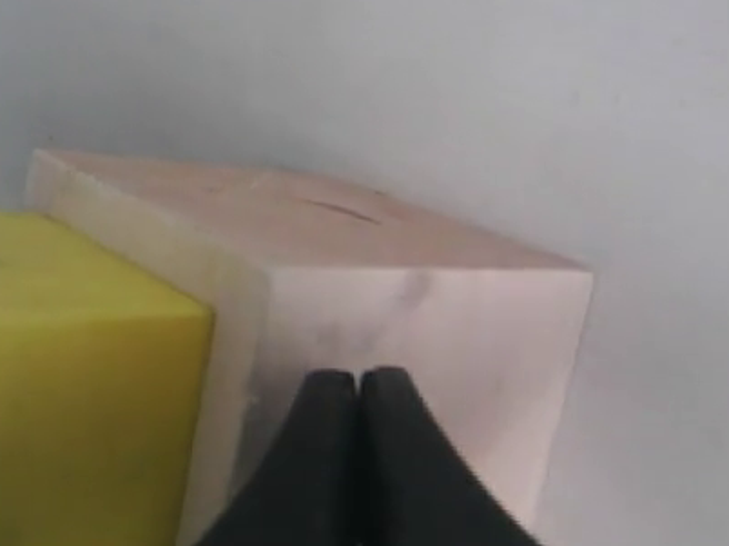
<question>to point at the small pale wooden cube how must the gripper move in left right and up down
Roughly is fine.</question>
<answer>left by 0.00 metres, up by 0.02 metres</answer>
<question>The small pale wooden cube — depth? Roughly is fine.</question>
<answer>0.13 metres</answer>
